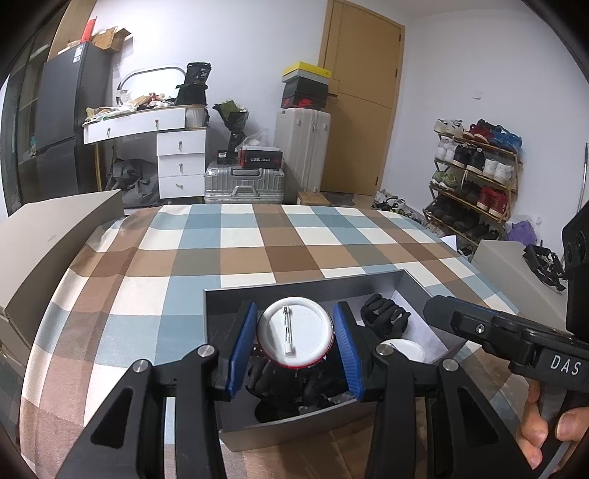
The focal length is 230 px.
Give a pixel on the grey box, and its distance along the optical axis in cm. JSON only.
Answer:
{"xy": [416, 285], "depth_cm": 18.8}

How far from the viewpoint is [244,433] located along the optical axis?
7.5 cm

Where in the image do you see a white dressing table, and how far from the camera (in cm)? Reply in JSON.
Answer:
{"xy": [147, 123], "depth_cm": 103.1}

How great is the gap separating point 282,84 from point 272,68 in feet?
0.547

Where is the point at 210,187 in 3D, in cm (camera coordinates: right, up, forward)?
(-48.8, 37.3, 120.8)

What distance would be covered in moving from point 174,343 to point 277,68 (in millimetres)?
2021

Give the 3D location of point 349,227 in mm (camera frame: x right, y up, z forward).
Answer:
(109, 49, 440)

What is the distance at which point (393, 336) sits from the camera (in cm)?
17.2

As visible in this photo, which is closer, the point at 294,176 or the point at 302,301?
the point at 302,301

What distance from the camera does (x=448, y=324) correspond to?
104 mm

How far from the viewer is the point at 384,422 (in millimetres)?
46

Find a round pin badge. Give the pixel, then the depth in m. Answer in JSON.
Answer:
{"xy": [294, 337], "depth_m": 0.114}

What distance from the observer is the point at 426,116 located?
60.39 inches

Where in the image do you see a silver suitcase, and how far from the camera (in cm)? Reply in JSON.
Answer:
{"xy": [244, 182], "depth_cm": 123.8}

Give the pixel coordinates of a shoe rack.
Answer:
[475, 177]

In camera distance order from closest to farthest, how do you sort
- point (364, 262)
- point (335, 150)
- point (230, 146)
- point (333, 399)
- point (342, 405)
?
point (342, 405) → point (333, 399) → point (364, 262) → point (230, 146) → point (335, 150)

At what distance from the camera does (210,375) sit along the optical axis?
0.223ft

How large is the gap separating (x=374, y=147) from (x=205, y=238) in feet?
7.328

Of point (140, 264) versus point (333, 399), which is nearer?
point (333, 399)

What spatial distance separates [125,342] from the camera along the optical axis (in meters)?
0.151

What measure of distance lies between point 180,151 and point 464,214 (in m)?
1.988

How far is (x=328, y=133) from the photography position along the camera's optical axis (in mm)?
1402
